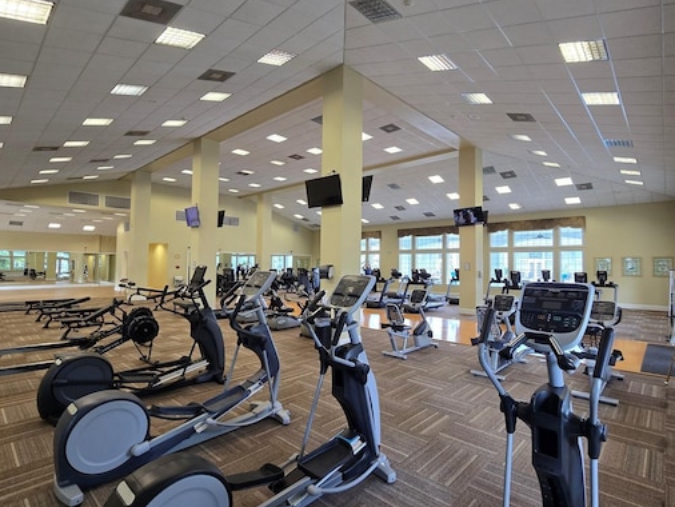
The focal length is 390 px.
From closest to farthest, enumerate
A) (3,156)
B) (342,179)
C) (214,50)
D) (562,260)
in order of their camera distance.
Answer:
1. (214,50)
2. (342,179)
3. (3,156)
4. (562,260)

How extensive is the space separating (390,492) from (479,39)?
4.71 metres

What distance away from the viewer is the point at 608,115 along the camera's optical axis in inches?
221

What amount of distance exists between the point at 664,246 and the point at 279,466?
14543 mm

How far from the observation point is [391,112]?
8.31 metres

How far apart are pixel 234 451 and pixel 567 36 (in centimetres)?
498

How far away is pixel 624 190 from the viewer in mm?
11347

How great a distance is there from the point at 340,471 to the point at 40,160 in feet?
36.8

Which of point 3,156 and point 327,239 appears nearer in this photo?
point 327,239

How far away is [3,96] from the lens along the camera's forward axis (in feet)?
18.9

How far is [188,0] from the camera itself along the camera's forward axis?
13.3ft

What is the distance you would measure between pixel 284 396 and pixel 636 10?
482 cm

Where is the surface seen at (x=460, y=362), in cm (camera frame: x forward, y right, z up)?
(507, 164, -143)

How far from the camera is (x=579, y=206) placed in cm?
1351

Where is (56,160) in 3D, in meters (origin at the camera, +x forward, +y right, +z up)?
(10.36, -6.96, 2.32)

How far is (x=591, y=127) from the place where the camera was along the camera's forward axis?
6322mm

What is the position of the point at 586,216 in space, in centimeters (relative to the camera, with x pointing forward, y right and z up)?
(1358, 903, 132)

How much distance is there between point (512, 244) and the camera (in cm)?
1570

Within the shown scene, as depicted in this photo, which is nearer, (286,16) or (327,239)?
(286,16)

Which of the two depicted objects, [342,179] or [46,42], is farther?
[342,179]

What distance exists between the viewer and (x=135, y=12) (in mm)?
4132

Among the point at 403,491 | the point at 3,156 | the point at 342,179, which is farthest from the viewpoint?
the point at 3,156

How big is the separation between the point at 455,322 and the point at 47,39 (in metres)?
8.29
